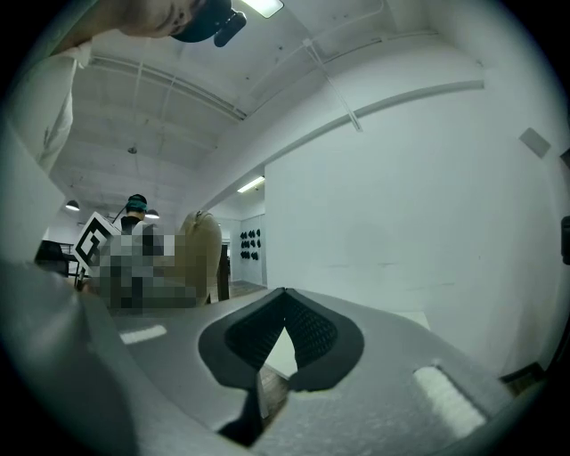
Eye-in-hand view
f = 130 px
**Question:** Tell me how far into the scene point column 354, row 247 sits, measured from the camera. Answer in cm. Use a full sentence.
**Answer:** Looking through the camera, point column 354, row 247 is about 74.2 centimetres away.

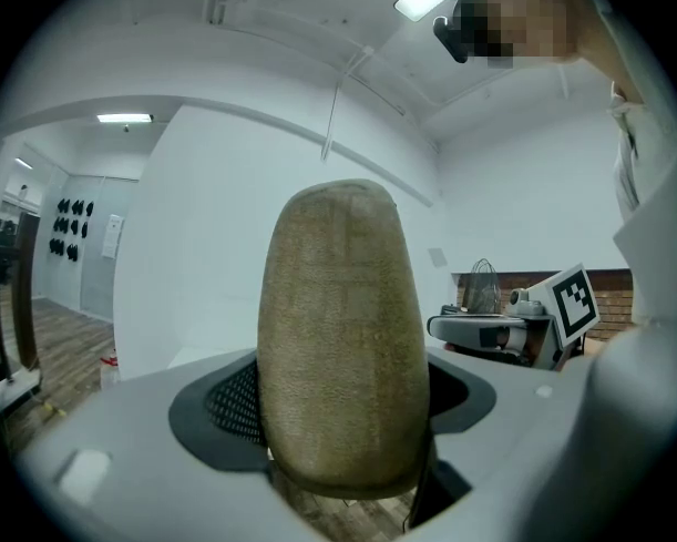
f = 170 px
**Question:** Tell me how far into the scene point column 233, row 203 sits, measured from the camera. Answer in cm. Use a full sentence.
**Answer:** Looking through the camera, point column 233, row 203 is about 69.9 centimetres away.

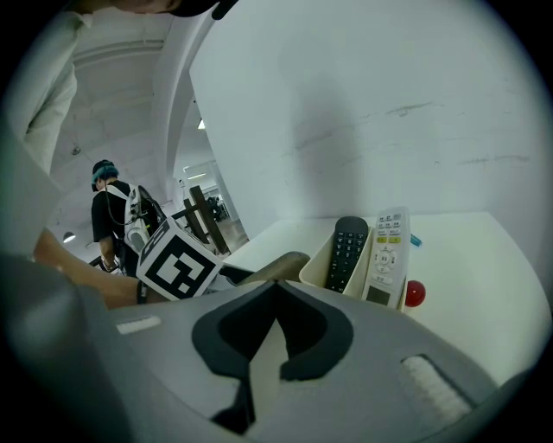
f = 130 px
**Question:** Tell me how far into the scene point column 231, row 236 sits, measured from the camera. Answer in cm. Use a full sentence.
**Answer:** Looking through the camera, point column 231, row 236 is about 299.6 centimetres away.

